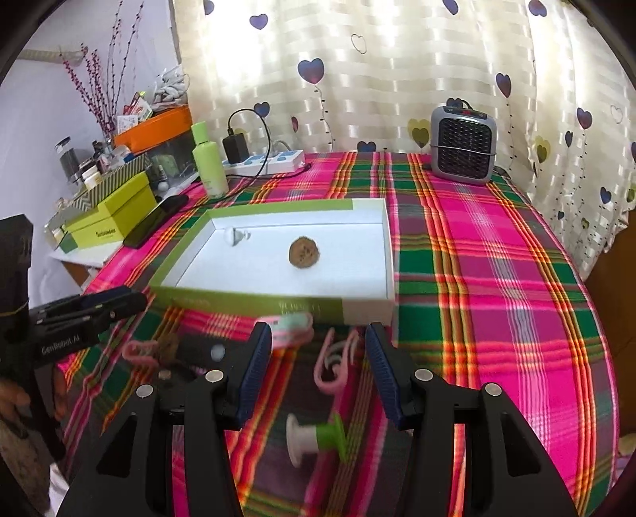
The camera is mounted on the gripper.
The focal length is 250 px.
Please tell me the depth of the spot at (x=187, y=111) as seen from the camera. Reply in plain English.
The spot at (x=187, y=111) is at a depth of 49.3 cm.
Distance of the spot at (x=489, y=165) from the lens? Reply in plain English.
The depth at the spot at (x=489, y=165) is 30.7 cm.
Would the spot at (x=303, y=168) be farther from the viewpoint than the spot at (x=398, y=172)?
yes
